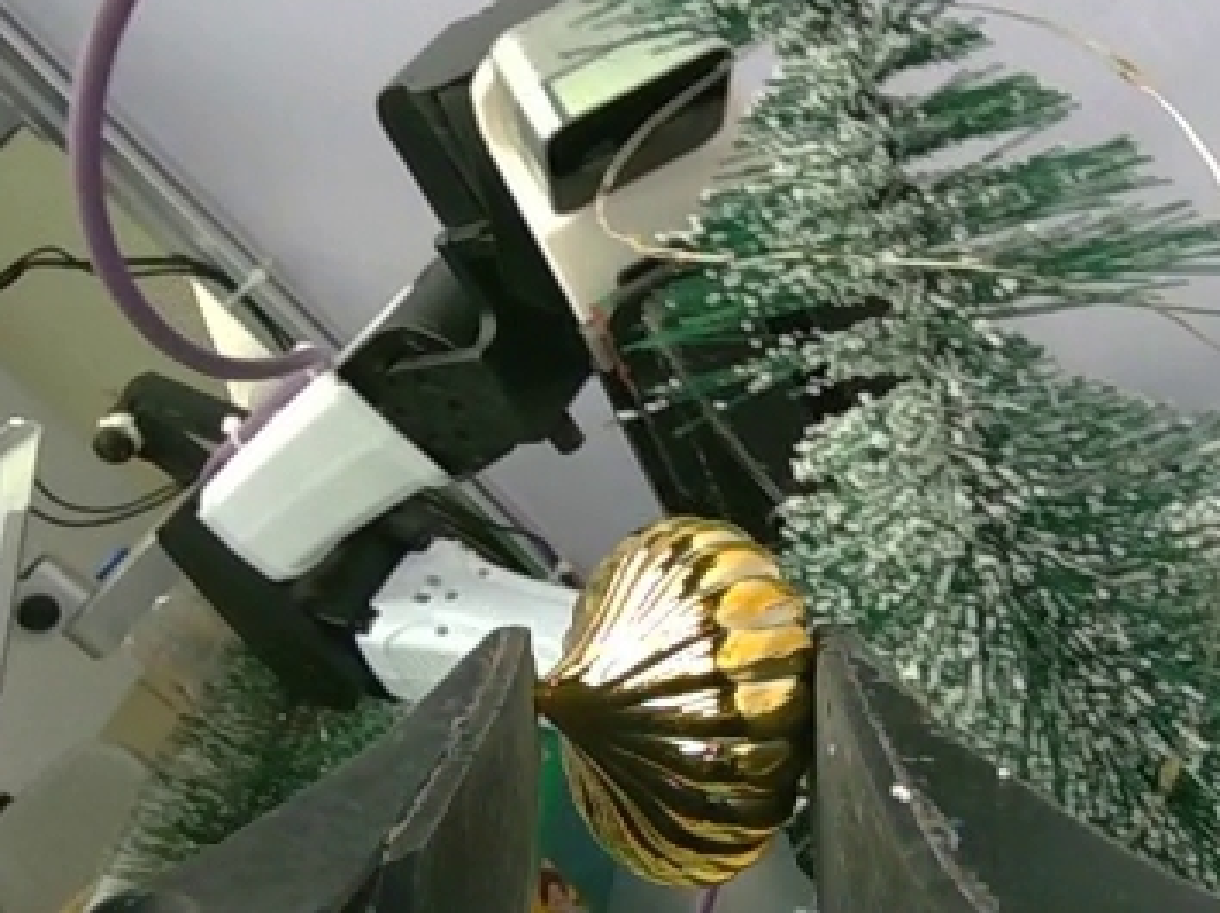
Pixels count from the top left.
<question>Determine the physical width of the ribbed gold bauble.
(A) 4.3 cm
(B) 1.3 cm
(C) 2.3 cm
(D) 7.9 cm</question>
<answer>C</answer>
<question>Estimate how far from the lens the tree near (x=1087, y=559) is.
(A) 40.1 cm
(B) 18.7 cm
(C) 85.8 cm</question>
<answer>B</answer>
